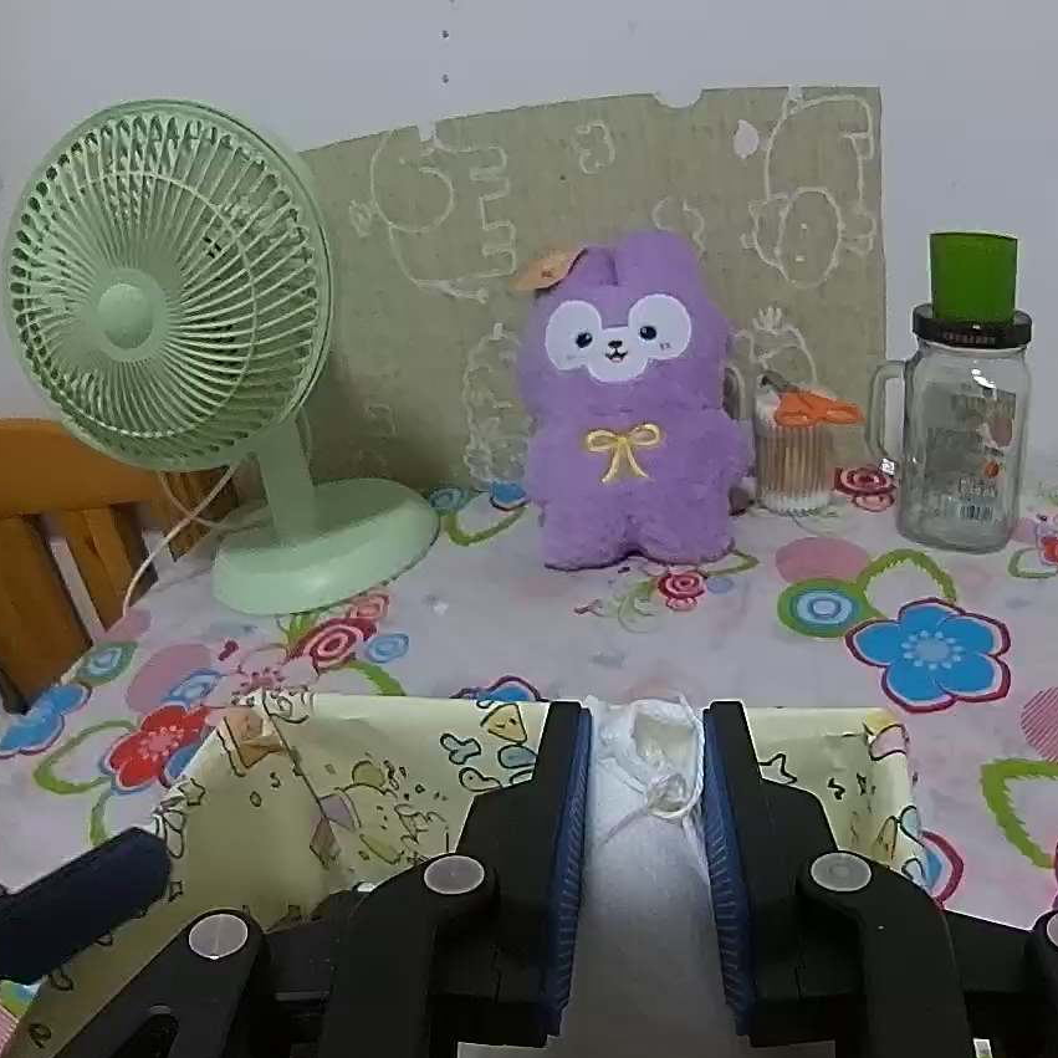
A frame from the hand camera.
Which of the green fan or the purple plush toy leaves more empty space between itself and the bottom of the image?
the green fan
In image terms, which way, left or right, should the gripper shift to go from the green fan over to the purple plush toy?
right
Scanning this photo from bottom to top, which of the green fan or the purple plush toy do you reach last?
the green fan
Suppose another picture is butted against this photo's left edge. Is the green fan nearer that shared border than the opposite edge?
yes
